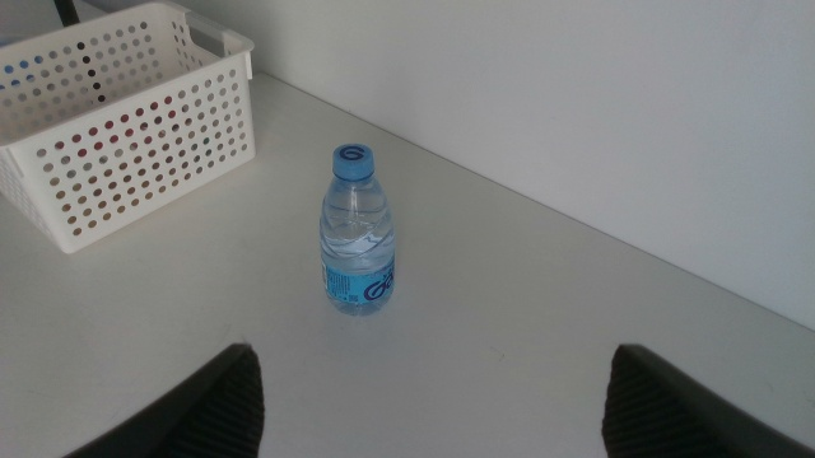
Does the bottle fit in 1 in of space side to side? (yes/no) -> No
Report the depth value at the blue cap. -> 17.8 in
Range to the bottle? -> 18.5 in
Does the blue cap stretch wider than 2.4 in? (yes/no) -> No
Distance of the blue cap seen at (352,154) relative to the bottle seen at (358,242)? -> 2.8 in
